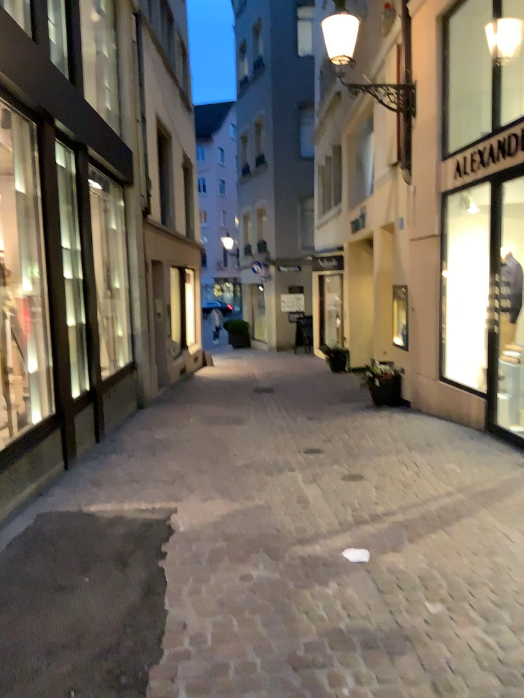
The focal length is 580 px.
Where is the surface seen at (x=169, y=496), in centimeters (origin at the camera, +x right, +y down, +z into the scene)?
(-68, 115, 430)

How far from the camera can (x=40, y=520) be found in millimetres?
3791

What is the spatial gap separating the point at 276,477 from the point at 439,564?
1880 mm

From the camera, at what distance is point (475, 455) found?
16.2ft

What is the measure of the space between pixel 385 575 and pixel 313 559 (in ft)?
1.29

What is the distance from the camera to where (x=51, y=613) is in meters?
2.61

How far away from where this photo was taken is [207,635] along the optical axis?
2.41 meters

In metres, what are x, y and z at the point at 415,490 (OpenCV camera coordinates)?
(1.12, 1.08, 4.21)

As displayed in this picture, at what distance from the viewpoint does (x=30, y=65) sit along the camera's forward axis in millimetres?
4074

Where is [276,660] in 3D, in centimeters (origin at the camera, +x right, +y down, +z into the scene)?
(6, 123, 225)

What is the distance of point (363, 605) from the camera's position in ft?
8.65

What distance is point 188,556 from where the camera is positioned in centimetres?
319

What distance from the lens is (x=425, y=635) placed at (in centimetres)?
239

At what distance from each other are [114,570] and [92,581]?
0.47ft

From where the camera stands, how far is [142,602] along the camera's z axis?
270cm
